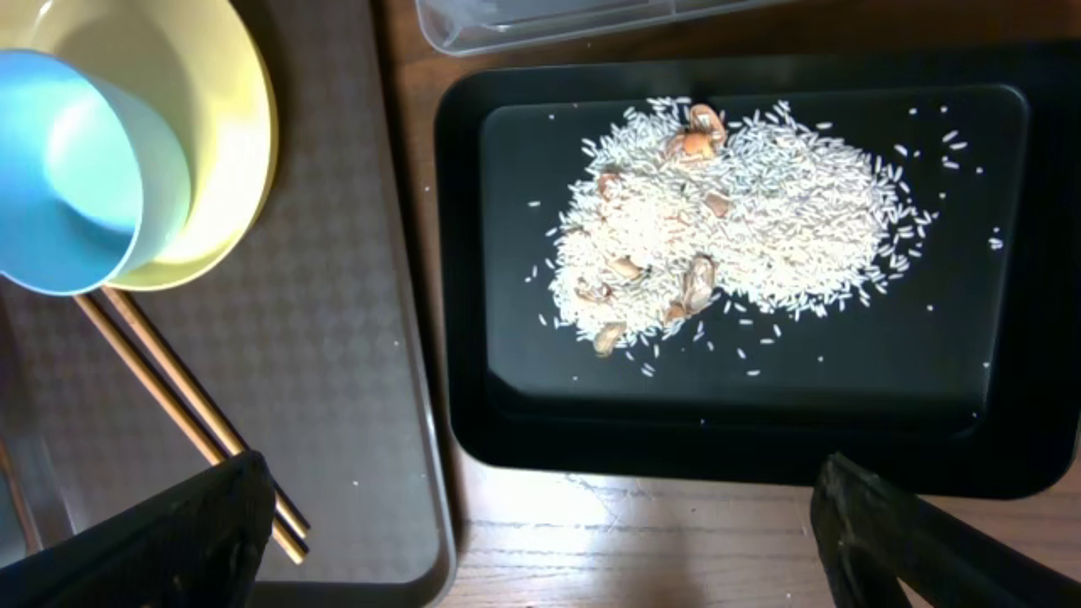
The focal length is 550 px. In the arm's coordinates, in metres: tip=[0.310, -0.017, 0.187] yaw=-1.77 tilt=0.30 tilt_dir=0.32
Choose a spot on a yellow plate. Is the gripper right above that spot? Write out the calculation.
Yellow plate: at (171, 48)
Where the gripper would land: (595, 307)
Gap right in the image: about -0.230 m
Gap up in the image: about 0.135 m
Image right, in the arm's axes = (cos(yaw), sin(yaw)) = (cos(-1.77), sin(-1.77)) = (-0.198, -0.980)
Image up, in the arm's axes = (-sin(yaw), cos(yaw)) = (0.980, -0.198)
Move = gap right * image right + gap up * image up = -0.230 * (-0.198, -0.980) + 0.135 * (0.980, -0.198) = (0.178, 0.199) m
Goal = tip + move = (0.310, -0.017) + (0.178, 0.199) = (0.488, 0.182) m
Distance to move = sqrt(0.178^2 + 0.199^2) = 0.267 m
Lined up (within 0.02 m)? 0.267 >= 0.02, so no
